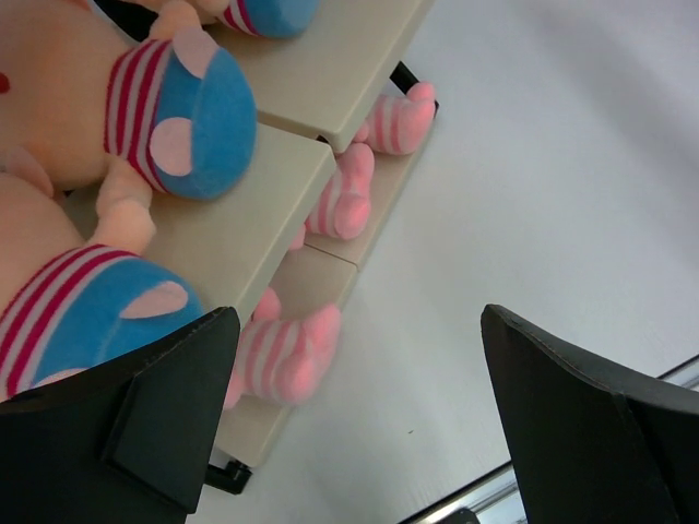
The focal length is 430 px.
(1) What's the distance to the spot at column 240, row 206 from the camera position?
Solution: 27.5cm
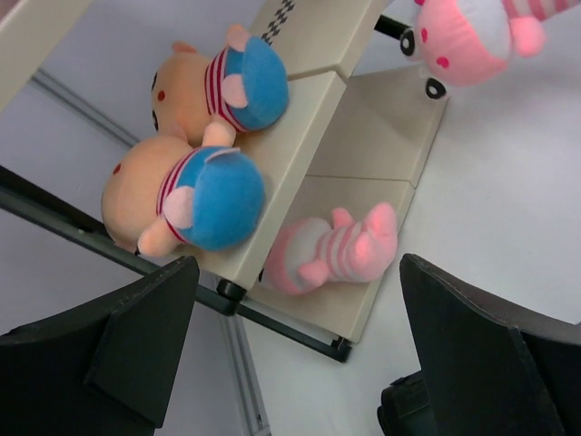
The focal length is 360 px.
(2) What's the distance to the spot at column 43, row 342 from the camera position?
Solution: 6.6cm
